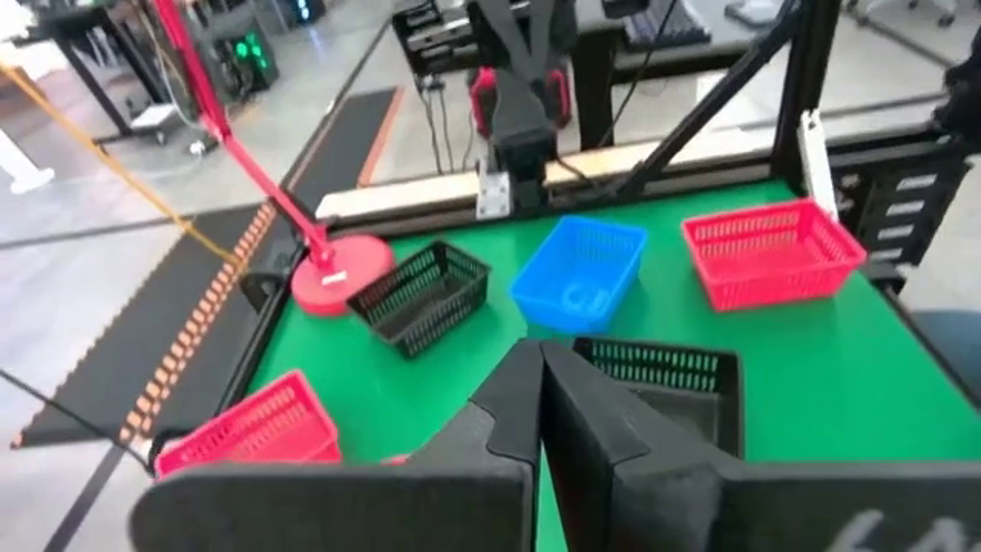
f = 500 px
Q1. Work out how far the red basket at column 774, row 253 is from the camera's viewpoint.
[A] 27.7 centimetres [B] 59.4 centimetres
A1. [B]

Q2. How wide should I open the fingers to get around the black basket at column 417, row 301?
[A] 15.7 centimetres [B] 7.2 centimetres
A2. [A]

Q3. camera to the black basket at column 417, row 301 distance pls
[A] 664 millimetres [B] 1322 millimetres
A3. [A]

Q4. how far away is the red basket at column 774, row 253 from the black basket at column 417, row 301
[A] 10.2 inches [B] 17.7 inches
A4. [B]

